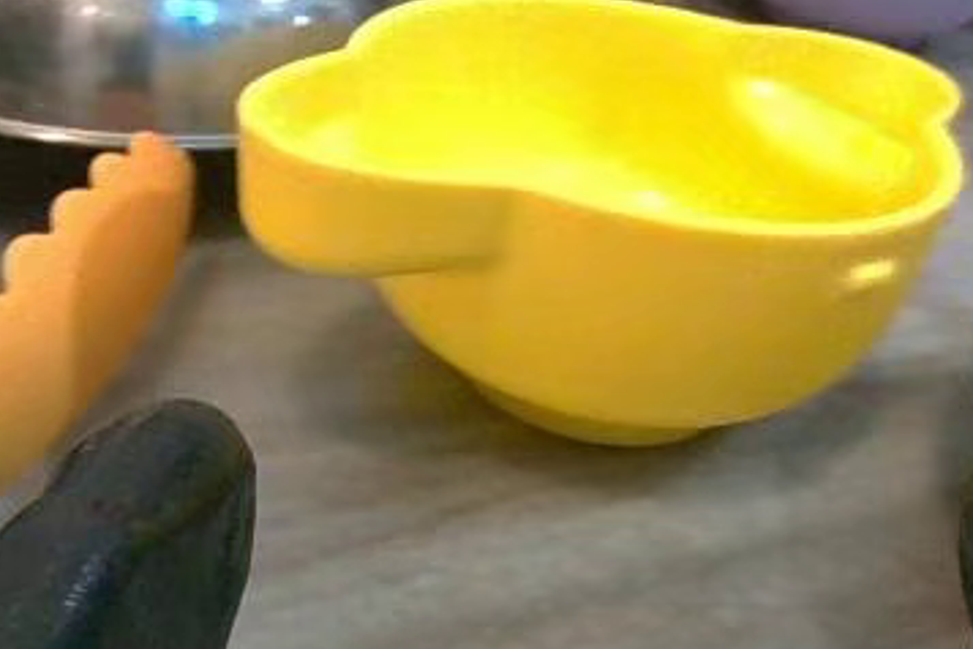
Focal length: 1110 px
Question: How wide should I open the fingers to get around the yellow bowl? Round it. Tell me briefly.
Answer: Around 10 cm across.

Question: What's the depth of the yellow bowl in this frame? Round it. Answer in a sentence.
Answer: The yellow bowl sits about 15 cm away.

